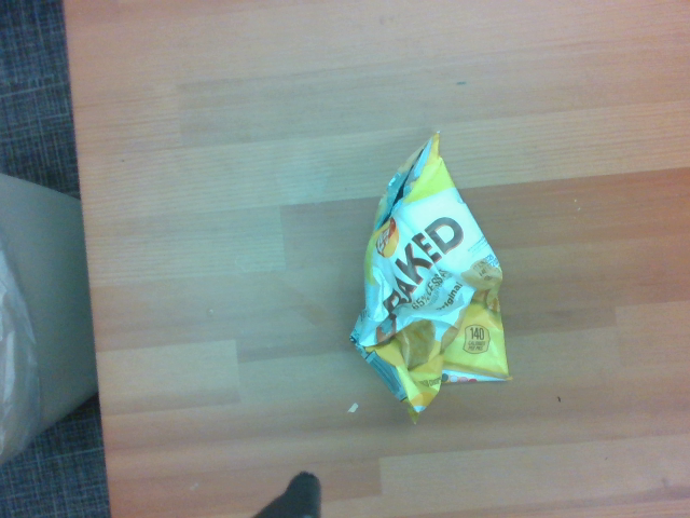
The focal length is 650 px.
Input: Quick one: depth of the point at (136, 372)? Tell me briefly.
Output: 41.4 centimeters or so.
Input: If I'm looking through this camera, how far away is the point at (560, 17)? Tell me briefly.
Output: Estimated at 41.8 centimeters.
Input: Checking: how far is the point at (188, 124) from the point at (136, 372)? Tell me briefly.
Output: That's roughly 15.9 centimeters.
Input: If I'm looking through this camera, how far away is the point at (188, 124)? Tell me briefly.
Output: Depth: 41.1 centimeters.
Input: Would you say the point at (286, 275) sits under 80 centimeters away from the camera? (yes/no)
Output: yes
